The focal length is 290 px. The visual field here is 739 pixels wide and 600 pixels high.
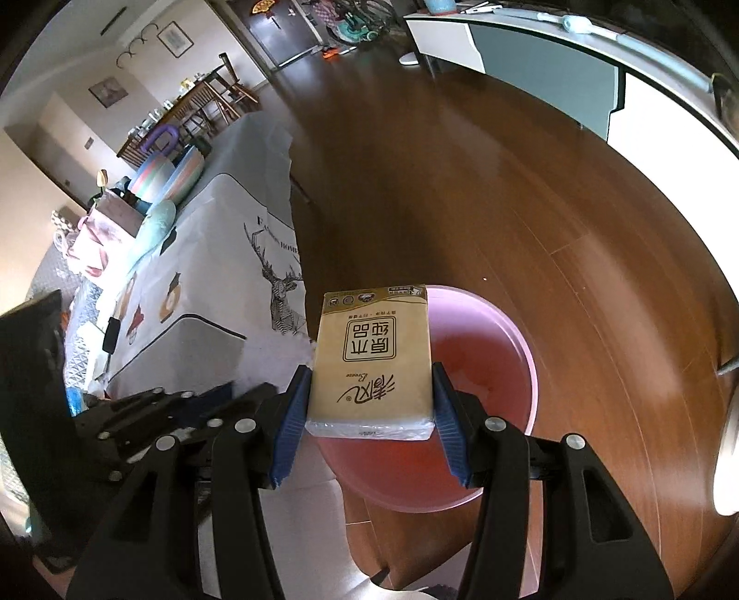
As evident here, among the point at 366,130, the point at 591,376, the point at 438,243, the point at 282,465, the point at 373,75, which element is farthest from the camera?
the point at 373,75

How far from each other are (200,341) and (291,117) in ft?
6.455

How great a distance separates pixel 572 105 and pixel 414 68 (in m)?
1.359

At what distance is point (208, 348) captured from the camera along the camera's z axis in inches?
10.76

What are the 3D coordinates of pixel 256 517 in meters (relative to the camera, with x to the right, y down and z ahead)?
(-0.024, 0.045, 0.043)

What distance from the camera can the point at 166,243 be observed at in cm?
40.8

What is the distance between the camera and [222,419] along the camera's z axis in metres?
0.119

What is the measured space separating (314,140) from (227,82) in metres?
2.784

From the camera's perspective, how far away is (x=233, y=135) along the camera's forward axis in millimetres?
563

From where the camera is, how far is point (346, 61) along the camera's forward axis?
2060 millimetres

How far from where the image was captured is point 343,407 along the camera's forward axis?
0.102 m

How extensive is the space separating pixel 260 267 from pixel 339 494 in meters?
0.374

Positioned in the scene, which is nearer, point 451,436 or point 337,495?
point 451,436

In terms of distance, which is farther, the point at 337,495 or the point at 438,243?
the point at 438,243

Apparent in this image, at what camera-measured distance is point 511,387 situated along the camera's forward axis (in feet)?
0.926

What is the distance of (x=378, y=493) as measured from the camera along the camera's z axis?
9.66 inches

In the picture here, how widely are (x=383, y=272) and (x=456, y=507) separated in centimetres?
56.0

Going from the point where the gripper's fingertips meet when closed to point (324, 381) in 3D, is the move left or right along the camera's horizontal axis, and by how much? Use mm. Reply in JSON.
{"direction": "left", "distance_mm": 20}

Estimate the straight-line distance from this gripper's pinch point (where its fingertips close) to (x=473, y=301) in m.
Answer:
0.193

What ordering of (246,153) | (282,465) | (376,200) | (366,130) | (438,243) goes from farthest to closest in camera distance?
1. (366,130)
2. (376,200)
3. (438,243)
4. (246,153)
5. (282,465)

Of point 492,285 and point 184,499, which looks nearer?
point 184,499

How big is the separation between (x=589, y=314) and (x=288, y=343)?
57.5cm

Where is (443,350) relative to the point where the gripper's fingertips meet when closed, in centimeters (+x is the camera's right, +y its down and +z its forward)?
(11.3, 3.6, 29.8)

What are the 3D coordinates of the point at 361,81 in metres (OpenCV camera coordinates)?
(-0.053, -1.518, 1.511)

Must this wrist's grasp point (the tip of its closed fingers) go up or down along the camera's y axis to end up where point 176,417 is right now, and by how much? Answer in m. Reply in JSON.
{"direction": "down", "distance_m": 0.026}

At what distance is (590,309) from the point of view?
0.454m

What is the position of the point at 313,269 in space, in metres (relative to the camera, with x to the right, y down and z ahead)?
(-0.164, -0.098, 0.816)
